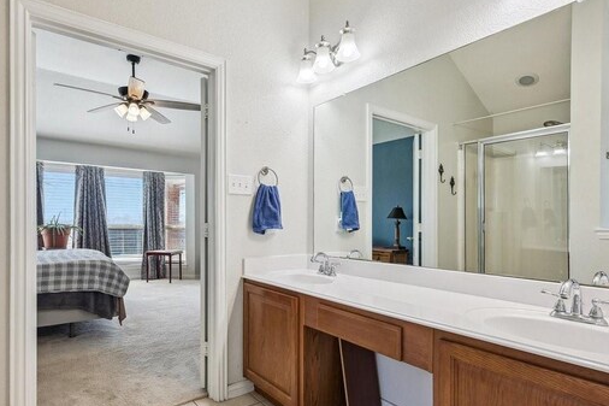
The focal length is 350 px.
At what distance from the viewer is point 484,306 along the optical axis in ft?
4.65

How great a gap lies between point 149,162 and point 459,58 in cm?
576

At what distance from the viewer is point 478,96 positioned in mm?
1737

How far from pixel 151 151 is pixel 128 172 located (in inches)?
23.0

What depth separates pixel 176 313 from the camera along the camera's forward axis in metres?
3.98

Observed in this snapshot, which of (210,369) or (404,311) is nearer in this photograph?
(404,311)

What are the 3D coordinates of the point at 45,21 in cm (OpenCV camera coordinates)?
(-119, -83, 159)

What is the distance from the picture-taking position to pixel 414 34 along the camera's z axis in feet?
6.41

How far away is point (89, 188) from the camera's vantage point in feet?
19.0

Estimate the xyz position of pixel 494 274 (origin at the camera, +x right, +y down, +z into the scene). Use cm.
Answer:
(82, 32, 158)

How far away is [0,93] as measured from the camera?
1.46 metres

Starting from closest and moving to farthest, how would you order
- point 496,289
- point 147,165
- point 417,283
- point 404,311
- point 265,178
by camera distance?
point 404,311 → point 496,289 → point 417,283 → point 265,178 → point 147,165

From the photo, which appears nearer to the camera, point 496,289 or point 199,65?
point 496,289

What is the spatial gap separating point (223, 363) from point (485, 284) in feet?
4.92

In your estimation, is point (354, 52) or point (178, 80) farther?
point (178, 80)

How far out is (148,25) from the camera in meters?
1.90

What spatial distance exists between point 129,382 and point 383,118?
7.76 ft

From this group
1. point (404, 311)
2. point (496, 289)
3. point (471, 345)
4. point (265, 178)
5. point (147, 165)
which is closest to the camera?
point (471, 345)

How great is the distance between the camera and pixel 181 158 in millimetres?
6648

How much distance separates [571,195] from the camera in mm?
1428

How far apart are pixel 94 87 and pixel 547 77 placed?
4.08 m

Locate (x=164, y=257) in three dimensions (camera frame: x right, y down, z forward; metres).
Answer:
(-2.70, 1.05, 6.54)

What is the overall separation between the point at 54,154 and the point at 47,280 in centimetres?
325
